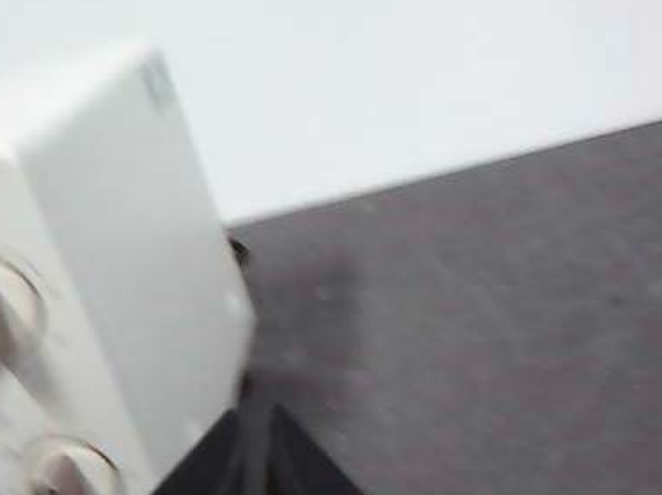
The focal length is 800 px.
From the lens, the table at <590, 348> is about 44 centimeters away.
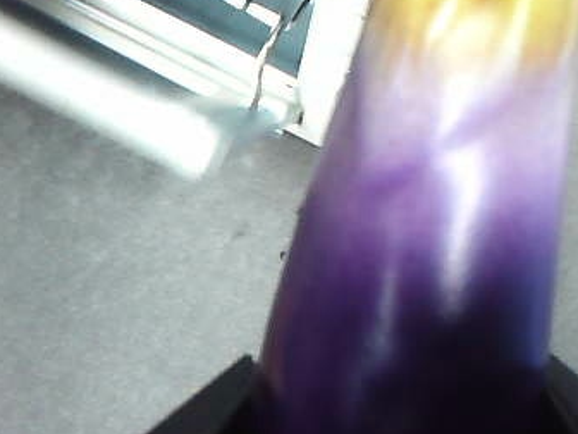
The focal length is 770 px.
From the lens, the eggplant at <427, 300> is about 9 centimeters away.
